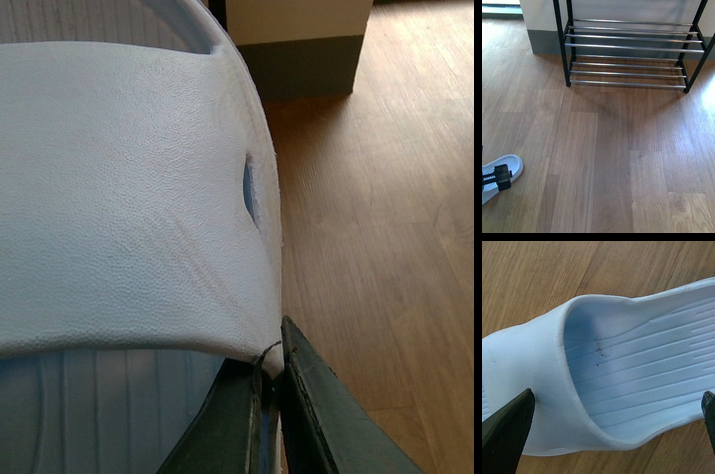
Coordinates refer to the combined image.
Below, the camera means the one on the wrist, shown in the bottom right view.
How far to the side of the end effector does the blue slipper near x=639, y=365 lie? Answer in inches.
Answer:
Right 0.8 inches
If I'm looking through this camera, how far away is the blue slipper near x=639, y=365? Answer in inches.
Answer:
Approx. 5.5 inches
